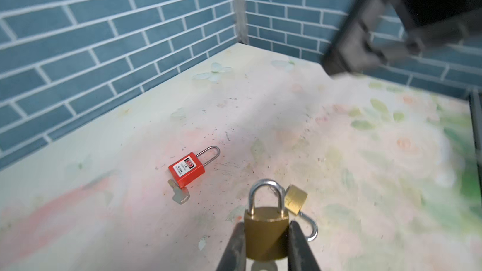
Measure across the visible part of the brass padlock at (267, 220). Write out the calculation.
True size ≈ 2.0 cm
Edge pixels: (244, 220), (288, 220)
Apparent size = 288 − 244 = 44 px
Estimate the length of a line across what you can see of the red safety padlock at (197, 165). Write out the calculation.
True size ≈ 4.0 cm
Edge pixels: (190, 153), (202, 173)
Apparent size = √((202 − 190)² + (173 − 153)²) = 23 px
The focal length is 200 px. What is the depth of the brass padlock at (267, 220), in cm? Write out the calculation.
Distance from the camera = focal length × true size / apparent size = 200 × 2.0 / 44 = 9.1 cm
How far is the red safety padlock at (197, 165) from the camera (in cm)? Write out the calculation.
Distance from the camera = focal length × true size / apparent size = 200 × 4.0 / 23 = 34.8 cm
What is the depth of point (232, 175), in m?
0.337
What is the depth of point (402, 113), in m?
0.435
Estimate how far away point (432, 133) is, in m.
0.390
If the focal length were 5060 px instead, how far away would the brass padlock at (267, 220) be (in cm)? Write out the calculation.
Distance from the camera = focal length × true size / apparent size = 5060 × 2.0 / 44 = 230.0 cm
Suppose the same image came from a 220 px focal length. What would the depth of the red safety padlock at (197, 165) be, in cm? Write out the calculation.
Distance from the camera = focal length × true size / apparent size = 220 × 4.0 / 23 = 38.3 cm
